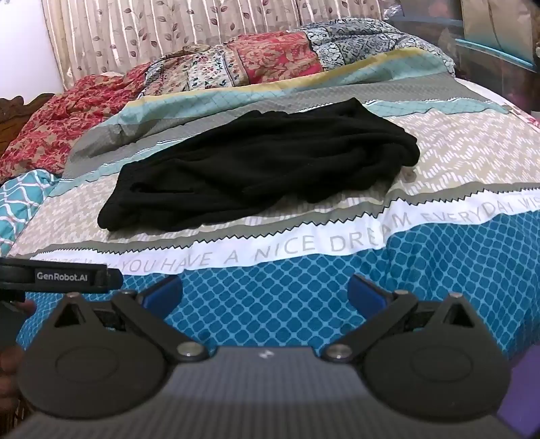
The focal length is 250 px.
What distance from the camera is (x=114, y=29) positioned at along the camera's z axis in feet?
3.057

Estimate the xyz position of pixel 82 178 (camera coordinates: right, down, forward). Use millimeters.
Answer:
(-567, -120, 633)

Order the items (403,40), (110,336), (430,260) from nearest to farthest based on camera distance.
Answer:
(110,336) → (430,260) → (403,40)

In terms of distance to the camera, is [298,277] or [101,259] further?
[101,259]

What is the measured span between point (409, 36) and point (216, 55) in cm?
69.5

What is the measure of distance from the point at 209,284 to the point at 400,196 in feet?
0.726

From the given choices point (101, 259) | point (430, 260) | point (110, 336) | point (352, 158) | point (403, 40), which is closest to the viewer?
point (110, 336)

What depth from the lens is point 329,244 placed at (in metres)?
0.233

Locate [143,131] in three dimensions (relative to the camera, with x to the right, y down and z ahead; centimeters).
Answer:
(-38.5, -27.1, 71.2)

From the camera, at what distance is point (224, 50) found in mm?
766

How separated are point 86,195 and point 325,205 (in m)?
0.535

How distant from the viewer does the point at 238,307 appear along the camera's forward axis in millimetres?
206

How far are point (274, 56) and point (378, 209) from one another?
616mm

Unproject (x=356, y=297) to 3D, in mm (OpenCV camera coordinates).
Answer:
(45, 39, 114)

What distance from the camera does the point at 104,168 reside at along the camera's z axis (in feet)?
2.060

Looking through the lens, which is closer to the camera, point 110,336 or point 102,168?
point 110,336

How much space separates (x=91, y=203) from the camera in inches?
17.67

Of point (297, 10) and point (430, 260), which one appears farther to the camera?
point (297, 10)

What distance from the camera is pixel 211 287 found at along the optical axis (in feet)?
0.753

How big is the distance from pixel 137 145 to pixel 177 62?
0.445 metres

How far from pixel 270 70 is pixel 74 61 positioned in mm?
1332

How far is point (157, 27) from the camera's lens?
0.982m

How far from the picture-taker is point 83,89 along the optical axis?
34.67 inches
